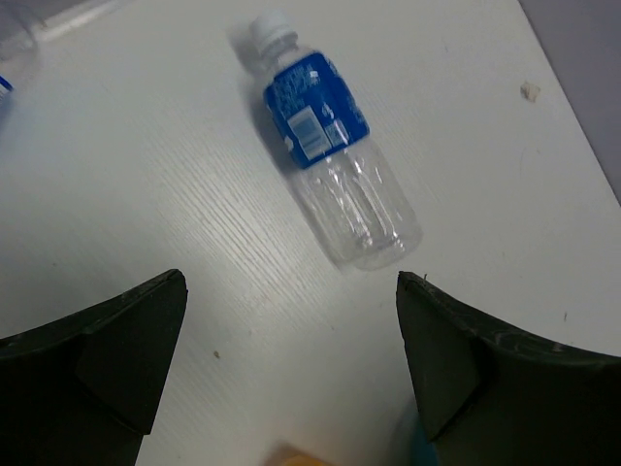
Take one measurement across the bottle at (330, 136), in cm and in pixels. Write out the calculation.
Physical span ≈ 6.0 cm
Edges: (292, 157), (364, 119)
Span in the image = √((364 − 292)² + (157 − 119)²) = 81 px
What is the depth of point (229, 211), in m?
0.304
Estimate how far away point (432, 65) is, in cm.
38.1
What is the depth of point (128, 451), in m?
0.102
